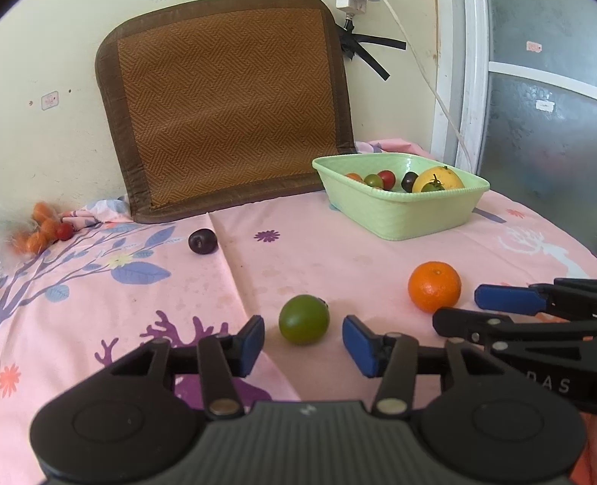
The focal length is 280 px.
distance camera the point at (x=535, y=154)
Answer in inches.
By my estimate, the point at (x=535, y=154) is 14.8 inches from the camera.
does the point at (x=346, y=165) exceed 8 inches in distance from the camera
Write 1 for yes and 0 for no.
1
Hey, which is nearer the camera, the point at (x=194, y=75) or the point at (x=389, y=263)?
Of the point at (x=194, y=75) and the point at (x=389, y=263), the one in front from the camera's view is the point at (x=389, y=263).
What's the camera depth reading for the point at (x=125, y=81) (inches)?
The point at (x=125, y=81) sits 12.1 inches from the camera.
If you measured from the camera, would the point at (x=249, y=60) or the point at (x=138, y=335) be closer?
Comparing how far the point at (x=249, y=60) and the point at (x=138, y=335) are from the camera, the nearer is the point at (x=138, y=335).
Taking depth into account, what's the distance between the point at (x=249, y=60) and the point at (x=194, y=75) (inches)?
The point at (x=194, y=75) lies at a distance from the point at (x=249, y=60) of about 3.4 inches.
Using depth, how far is the point at (x=535, y=154) from the point at (x=346, y=165) (inches)?
The estimated distance from the point at (x=346, y=165) to the point at (x=535, y=154) is 15.2 inches.
